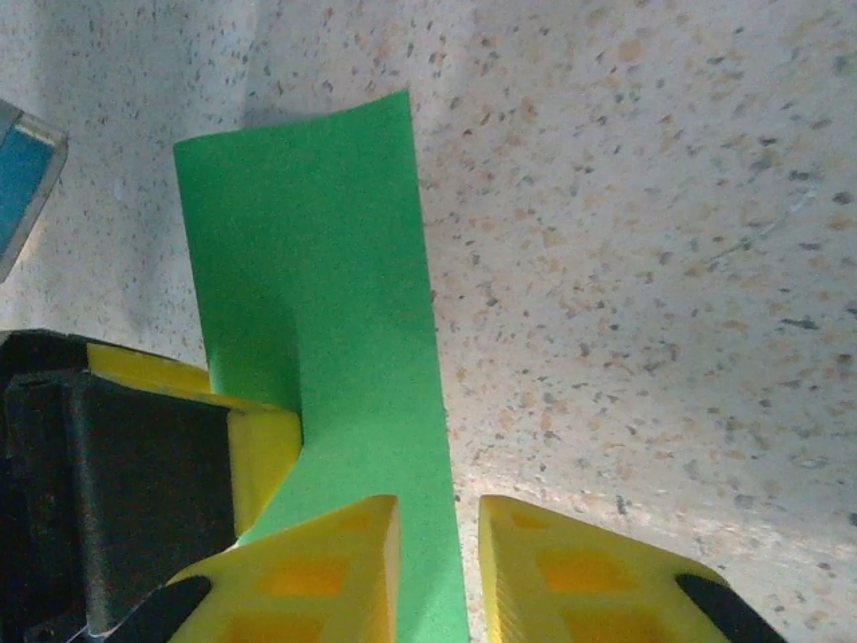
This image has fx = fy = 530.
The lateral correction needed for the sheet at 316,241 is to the left.
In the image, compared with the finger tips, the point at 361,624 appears lower.
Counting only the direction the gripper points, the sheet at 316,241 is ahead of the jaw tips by 9.0cm.
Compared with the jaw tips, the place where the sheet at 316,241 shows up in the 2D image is higher.
